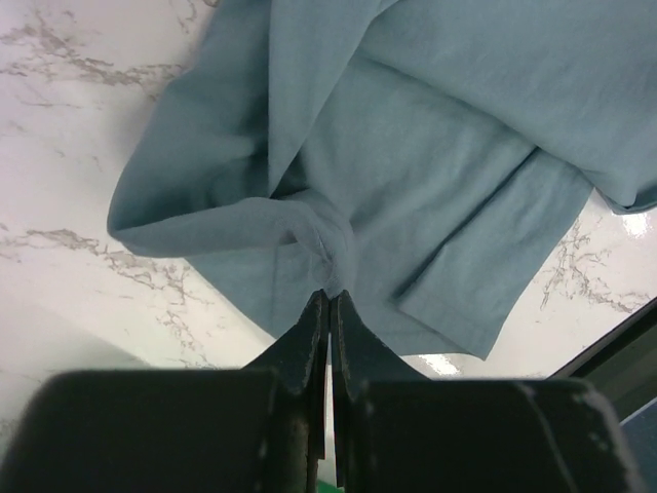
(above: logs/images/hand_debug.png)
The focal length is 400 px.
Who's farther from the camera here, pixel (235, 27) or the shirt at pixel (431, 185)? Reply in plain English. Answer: Seen from the camera, of pixel (235, 27) and the shirt at pixel (431, 185) the further one is the shirt at pixel (431, 185).
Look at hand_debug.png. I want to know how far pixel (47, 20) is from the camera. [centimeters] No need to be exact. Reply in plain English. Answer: Looking through the camera, pixel (47, 20) is about 18 cm away.
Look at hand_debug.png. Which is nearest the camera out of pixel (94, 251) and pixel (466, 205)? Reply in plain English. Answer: Checking pixel (94, 251) against pixel (466, 205), the one with less depth is pixel (94, 251).
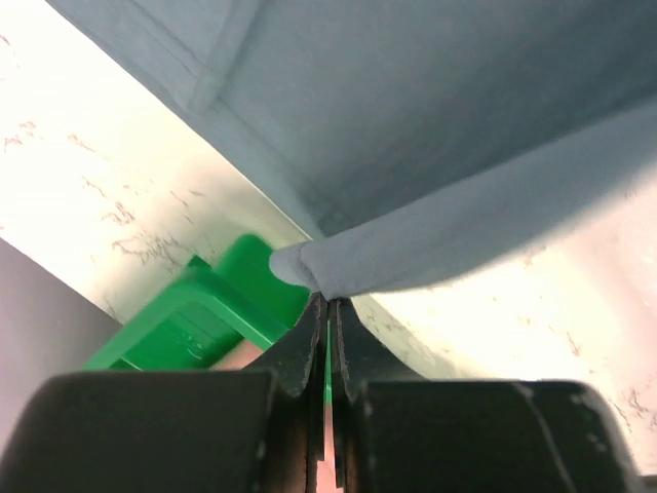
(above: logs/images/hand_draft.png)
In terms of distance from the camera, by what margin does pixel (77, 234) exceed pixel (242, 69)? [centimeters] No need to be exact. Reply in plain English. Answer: Along the optical axis, pixel (77, 234) is offset behind pixel (242, 69) by 10 cm.
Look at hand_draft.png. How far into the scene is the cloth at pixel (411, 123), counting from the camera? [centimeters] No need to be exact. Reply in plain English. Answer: The camera's distance to the cloth at pixel (411, 123) comes out to 17 cm.
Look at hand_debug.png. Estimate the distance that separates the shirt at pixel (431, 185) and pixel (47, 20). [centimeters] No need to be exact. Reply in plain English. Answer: Between the shirt at pixel (431, 185) and pixel (47, 20), the distance is 22 cm.
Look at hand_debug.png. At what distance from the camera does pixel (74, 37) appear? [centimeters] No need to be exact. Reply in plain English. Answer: The distance from the camera to pixel (74, 37) is 18 cm.
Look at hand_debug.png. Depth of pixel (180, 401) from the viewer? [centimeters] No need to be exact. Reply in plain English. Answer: From where the picture was taken, pixel (180, 401) is about 3 cm away.
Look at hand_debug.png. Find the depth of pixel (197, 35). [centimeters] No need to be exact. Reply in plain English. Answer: From the look of it, pixel (197, 35) is 20 cm from the camera.
